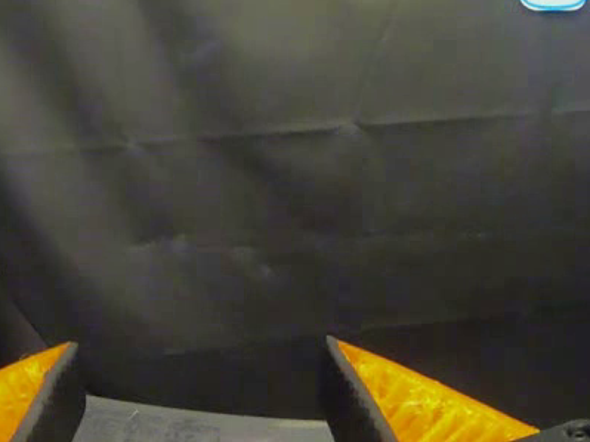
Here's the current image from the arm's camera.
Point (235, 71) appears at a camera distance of 651 mm.
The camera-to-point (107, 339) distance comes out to 731 mm.
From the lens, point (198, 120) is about 668 mm away.
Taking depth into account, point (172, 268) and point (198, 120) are 262 mm apart.
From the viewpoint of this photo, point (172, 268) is 728 mm away.
